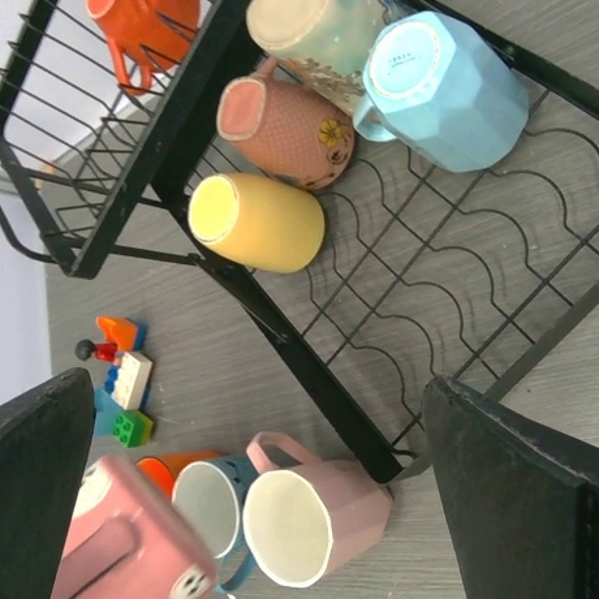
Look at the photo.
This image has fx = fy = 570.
Measured from the camera, the closer of the dish rack at <468, 263> and the light blue cup at <445, 103> is the light blue cup.
The distance of the yellow cup at <257, 218> from the dish rack at <468, 263> is about 16.6cm.
The distance between the camera and the yellow cup at <257, 218> comes out to 44.9cm.
Edge to edge, the yellow cup at <257, 218> spans 7.3cm.
